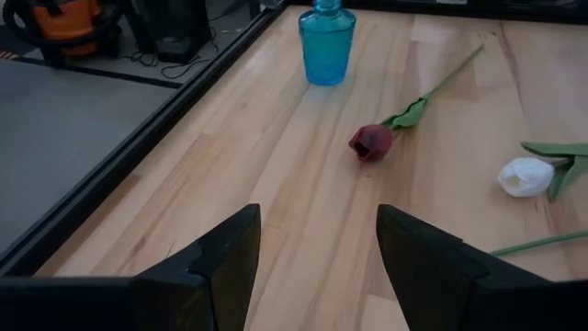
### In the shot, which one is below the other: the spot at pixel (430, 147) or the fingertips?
The fingertips.

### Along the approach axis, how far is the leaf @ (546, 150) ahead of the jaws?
177 mm.

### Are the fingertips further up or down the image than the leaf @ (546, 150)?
Down.

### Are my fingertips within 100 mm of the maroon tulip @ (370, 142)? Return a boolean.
False

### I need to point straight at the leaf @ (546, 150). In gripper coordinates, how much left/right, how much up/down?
Right 230 mm, then down 25 mm.

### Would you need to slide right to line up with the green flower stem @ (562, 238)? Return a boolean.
True

